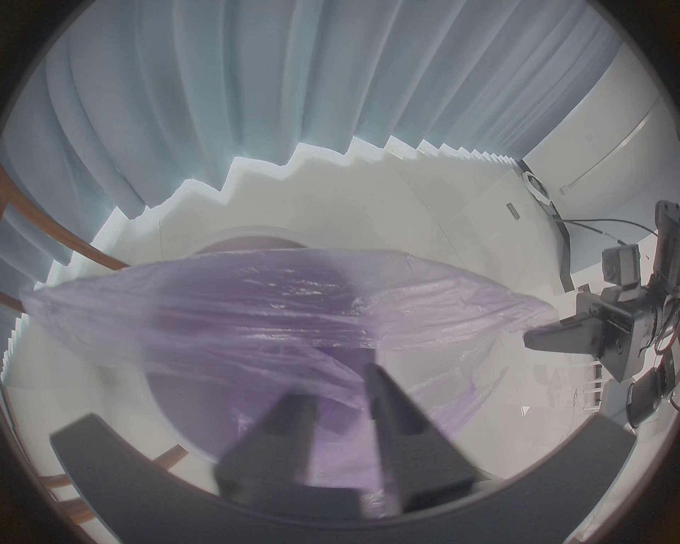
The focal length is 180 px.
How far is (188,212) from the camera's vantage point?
1.246 feet

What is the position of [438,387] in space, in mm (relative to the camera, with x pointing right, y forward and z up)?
(244, 373, -284)

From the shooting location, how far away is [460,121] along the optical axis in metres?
0.58

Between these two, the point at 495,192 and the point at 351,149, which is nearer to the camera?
the point at 351,149

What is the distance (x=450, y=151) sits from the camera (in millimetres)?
808

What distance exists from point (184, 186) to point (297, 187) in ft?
1.09

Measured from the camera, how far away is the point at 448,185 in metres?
0.67

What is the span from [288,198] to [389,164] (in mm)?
414

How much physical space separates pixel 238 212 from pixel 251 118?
0.768 feet

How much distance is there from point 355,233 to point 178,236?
1.484ft

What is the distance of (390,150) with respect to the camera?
0.65 meters

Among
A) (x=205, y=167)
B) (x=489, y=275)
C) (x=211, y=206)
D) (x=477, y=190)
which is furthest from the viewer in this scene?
(x=477, y=190)

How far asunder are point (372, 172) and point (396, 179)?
0.09m

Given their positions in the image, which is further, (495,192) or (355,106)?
(495,192)

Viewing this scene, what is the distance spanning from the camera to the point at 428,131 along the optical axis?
57.7 cm

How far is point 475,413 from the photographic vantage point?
369 mm

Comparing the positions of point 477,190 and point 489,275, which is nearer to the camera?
point 489,275

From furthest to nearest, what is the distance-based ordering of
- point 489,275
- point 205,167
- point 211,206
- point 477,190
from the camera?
point 477,190
point 489,275
point 211,206
point 205,167

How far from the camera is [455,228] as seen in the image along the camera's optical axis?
581mm

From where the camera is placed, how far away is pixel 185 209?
37.9cm

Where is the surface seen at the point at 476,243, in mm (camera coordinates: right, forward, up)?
(512, 589, 108)

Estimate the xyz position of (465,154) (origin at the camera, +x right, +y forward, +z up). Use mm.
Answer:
(764, 861, 718)

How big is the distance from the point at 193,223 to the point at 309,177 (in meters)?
0.34
